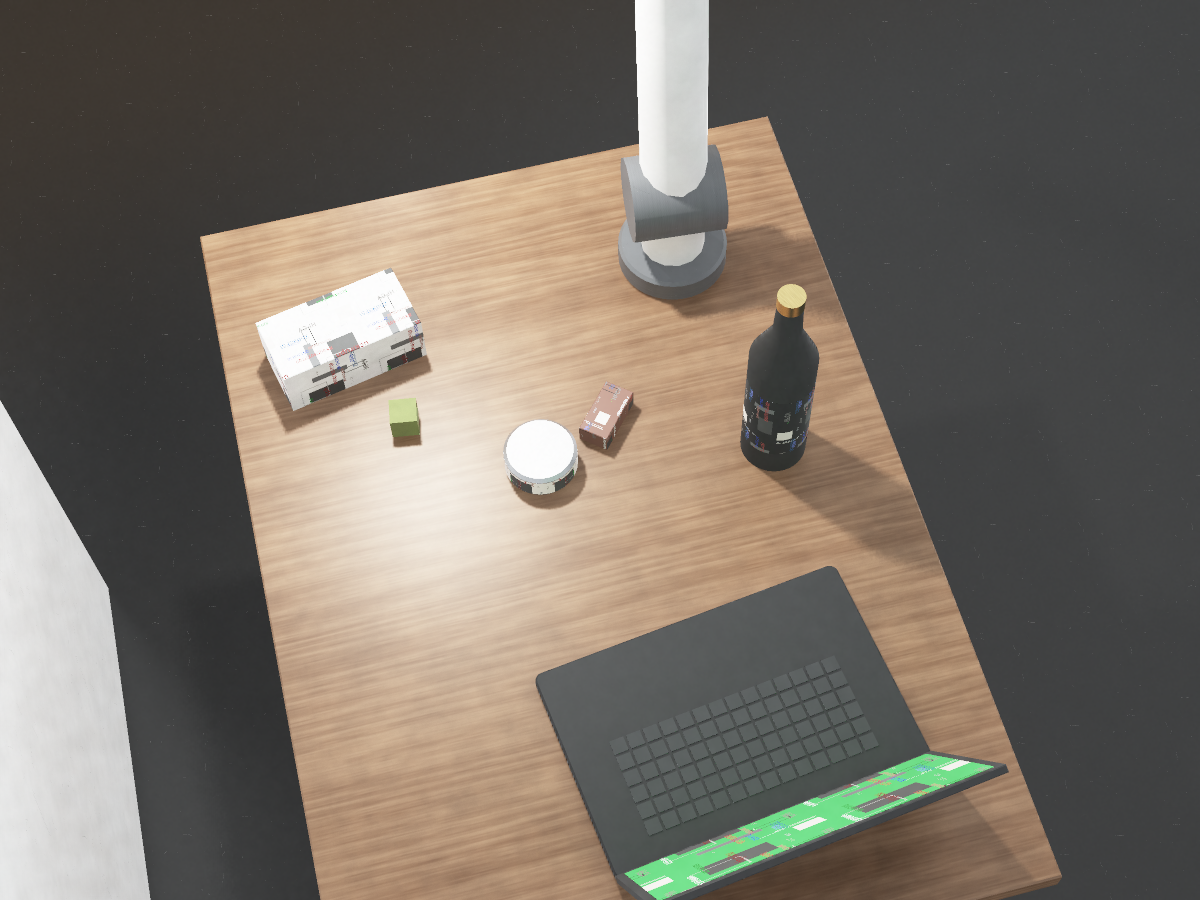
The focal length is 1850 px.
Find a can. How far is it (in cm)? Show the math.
Pixel: (540, 456)
Opposite edges: (540, 419), (540, 494)
Span in pixels = 494 − 419 = 75 px
Real span ≈ 8.9 cm
Depth = focal length × real span ÷ span in pixels = 1850 × 8.9 ÷ 75 = 219.5 cm
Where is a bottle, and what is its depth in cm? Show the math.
Pixel: (780, 387)
Opposite edges: (747, 374), (815, 381)
Span in pixels = √((815 − 747)² + (381 − 374)²) = 68 px
Real span ≈ 7.3 cm
Depth = focal length × real span ÷ span in pixels = 1850 × 7.3 ÷ 68 = 198.6 cm
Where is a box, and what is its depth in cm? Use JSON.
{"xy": [606, 415], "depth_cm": 214.6}
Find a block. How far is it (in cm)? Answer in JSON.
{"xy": [404, 417], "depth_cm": 214.2}
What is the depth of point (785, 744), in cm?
195.6
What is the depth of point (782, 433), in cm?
205.9
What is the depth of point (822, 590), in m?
2.045
